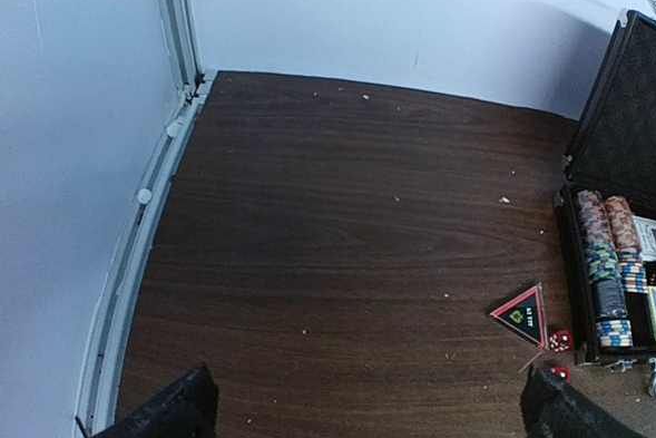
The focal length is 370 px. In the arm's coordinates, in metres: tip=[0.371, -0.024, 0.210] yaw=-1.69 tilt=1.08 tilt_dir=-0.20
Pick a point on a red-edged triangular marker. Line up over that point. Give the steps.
Red-edged triangular marker: pixel (520, 314)
Going straight down, the gripper lands at: (329, 425)
Offset right in the image ≈ 0.174 m
Offset up in the image ≈ 0.095 m
Image right, in the arm's axes = (cos(yaw), sin(yaw)) = (cos(-1.69), sin(-1.69)) = (-0.119, -0.993)
Image up, in the arm's axes = (-sin(yaw), cos(yaw)) = (0.993, -0.119)
Move = offset right × image right + offset up × image up = 0.174 × (-0.119, -0.993) + 0.095 × (0.993, -0.119) = (0.074, -0.184) m
Target = tip + move = (0.371, -0.024) + (0.074, -0.184) = (0.445, -0.208) m
Length of the move = √(0.074² + (-0.184)²) = 0.198 m
Lined up to begin with (within 0.02 m)? 0.198 ≥ 0.02, so no
